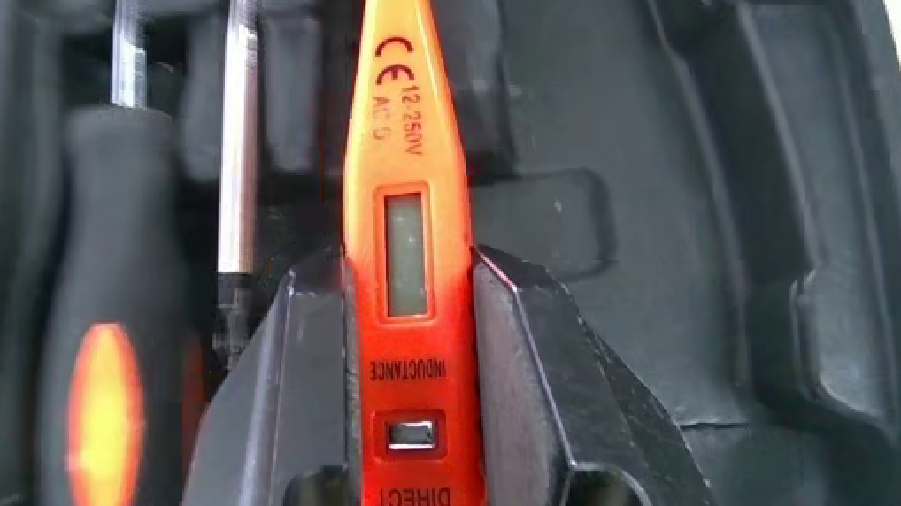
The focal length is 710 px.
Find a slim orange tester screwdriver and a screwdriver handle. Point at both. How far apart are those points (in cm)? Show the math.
Slim orange tester screwdriver: at (408, 128), depth ≈ 9.7 cm
Screwdriver handle: at (107, 429), depth ≈ 10.2 cm
Difference in the image plane ≈ 6.1 cm
Depth difference = 10.2 − 9.7 = 0.5 cm
Total distance = √(difference in the image plane² + depth difference²) = √(6.1² + 0.5²) = 6.1 cm
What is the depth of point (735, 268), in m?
0.114
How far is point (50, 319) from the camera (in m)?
0.114
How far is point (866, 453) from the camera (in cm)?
9.7
